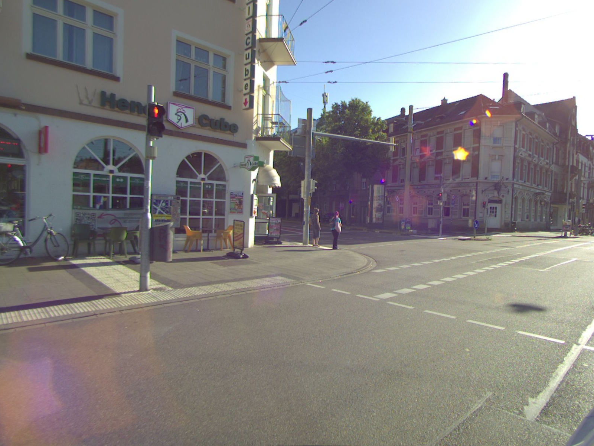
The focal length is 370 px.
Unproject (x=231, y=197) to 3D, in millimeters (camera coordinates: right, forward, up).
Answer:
(-2474, 14053, 946)

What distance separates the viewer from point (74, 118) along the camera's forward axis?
416 inches

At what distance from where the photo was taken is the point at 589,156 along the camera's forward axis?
60.2m

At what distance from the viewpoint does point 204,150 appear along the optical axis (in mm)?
13321

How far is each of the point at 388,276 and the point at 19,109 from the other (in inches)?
400

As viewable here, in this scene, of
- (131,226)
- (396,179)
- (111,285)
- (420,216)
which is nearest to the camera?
(111,285)

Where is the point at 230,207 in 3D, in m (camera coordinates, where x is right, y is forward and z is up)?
(-2.49, 14.05, 0.56)

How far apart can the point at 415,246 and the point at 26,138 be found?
1455cm

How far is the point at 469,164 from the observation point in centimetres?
3757

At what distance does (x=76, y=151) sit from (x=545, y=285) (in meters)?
14.3

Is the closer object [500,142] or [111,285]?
[111,285]

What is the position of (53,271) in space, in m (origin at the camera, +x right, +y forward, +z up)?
(-5.16, 8.08, -0.99)

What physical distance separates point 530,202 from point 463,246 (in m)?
29.1

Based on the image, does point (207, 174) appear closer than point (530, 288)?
No

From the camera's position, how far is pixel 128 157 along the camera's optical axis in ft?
46.2

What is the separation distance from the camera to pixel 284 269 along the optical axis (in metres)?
9.24

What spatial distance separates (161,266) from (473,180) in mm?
35258

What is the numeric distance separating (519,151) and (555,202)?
16.3 meters

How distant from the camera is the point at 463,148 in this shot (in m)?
37.6

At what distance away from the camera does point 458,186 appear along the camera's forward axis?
127ft

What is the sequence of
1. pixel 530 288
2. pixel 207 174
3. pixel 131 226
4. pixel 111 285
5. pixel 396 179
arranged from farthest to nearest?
1. pixel 396 179
2. pixel 207 174
3. pixel 131 226
4. pixel 530 288
5. pixel 111 285

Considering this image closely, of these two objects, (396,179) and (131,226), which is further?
(396,179)

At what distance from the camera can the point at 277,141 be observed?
49.6 feet
